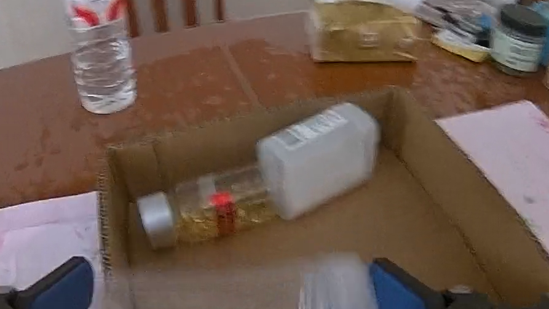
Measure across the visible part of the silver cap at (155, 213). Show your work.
True size ≈ 3.9 cm
Endpoints: (149, 194), (167, 247)
Apparent size = √((167 − 149)² + (247 − 194)²) = 56 px
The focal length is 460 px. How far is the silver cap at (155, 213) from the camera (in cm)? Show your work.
Depth = focal length × true size / apparent size = 460 × 3.9 / 56 = 32.0 cm
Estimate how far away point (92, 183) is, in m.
0.406
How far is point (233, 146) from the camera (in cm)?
36.0
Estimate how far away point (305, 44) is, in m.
0.583
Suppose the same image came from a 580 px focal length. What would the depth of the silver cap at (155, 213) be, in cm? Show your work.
Depth = focal length × true size / apparent size = 580 × 3.9 / 56 = 40.4 cm
